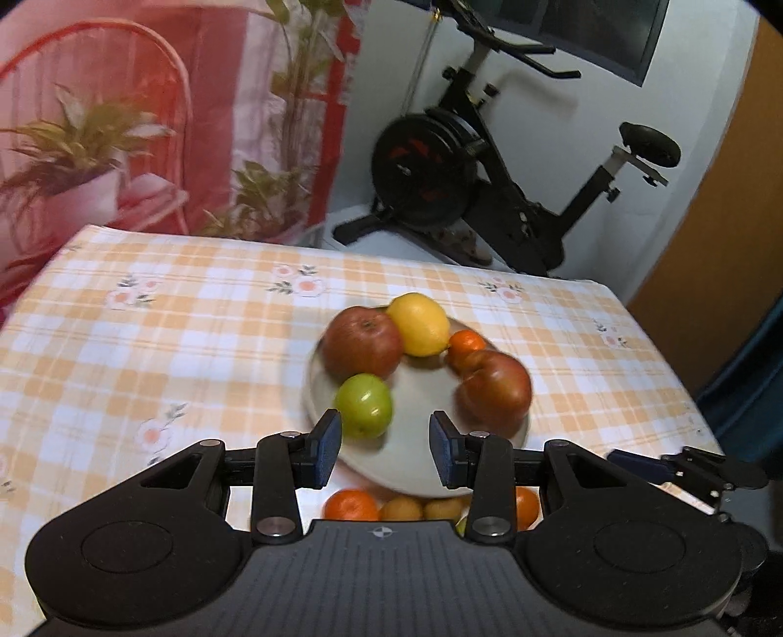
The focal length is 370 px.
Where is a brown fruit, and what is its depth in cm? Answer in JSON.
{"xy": [362, 341], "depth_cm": 28.0}
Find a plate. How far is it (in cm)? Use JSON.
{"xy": [398, 461], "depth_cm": 26.8}
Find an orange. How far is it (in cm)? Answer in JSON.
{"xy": [357, 505], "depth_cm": 21.5}
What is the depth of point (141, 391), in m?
0.26
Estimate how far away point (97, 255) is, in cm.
35.8
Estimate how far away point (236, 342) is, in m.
0.32
